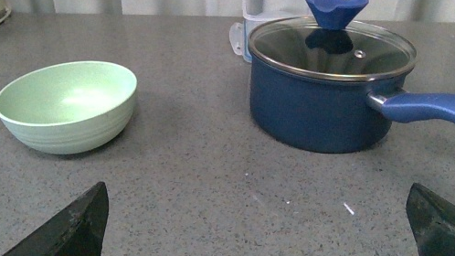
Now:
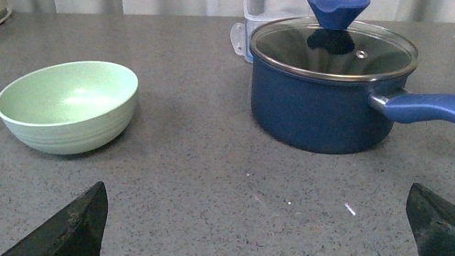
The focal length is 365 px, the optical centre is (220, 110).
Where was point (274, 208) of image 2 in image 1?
[273, 207]
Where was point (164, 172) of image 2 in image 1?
[163, 171]
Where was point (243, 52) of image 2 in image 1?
[242, 52]
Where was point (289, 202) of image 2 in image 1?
[287, 201]
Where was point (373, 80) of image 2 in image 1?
[371, 79]
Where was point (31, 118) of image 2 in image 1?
[30, 118]
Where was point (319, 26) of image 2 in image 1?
[317, 25]
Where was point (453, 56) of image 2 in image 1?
[452, 55]
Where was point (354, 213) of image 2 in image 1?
[353, 212]
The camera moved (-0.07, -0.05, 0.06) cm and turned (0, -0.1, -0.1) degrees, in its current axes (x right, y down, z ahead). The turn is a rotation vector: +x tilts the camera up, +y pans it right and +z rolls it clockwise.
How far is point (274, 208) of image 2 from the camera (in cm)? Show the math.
Same point in image 1: (273, 207)
Lens distortion: small
Without the rotation = (273, 207) rotated by (0, 0.1, 0.1) degrees = (273, 207)
Disparity in x = 273 - 274 = -1 px, too small to triangulate
Depth by eye ~ 30.5 cm
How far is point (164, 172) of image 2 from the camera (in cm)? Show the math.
Same point in image 1: (163, 171)
Lens distortion: small
Without the rotation = (163, 171) rotated by (0, 0.1, 0.1) degrees = (164, 171)
Disparity in y = 171 - 172 = -1 px, too small to triangulate
Depth by eye ~ 34.4 cm
